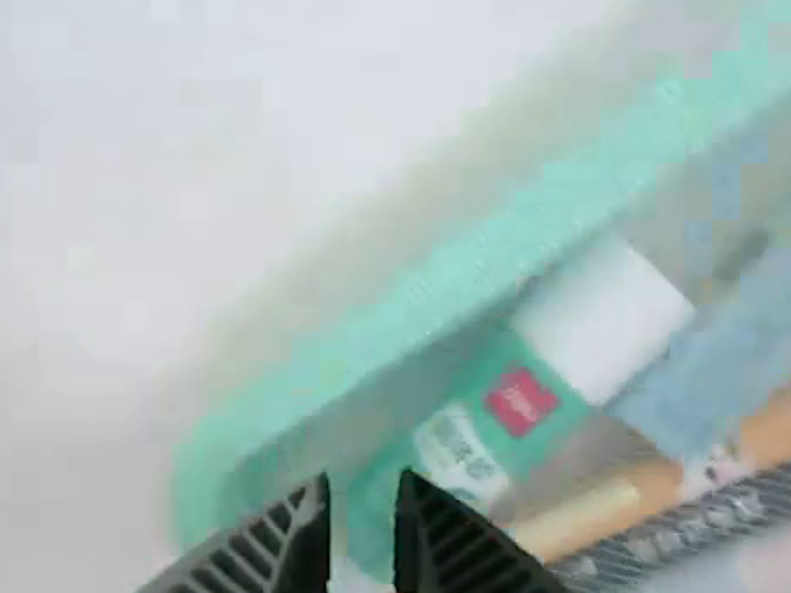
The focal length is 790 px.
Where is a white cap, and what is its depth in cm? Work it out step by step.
Position in the image: (598, 320)
Edge pixels: (554, 368), (651, 265)
Apparent size = sqrt((651 - 554)^2 + (368 - 265)^2) = 141 px
True size ≈ 2.3 cm
Depth = focal length * true size / apparent size = 790 * 2.3 / 141 = 12.9 cm
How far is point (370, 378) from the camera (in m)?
0.15
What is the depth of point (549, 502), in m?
0.16
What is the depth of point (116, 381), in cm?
15.1
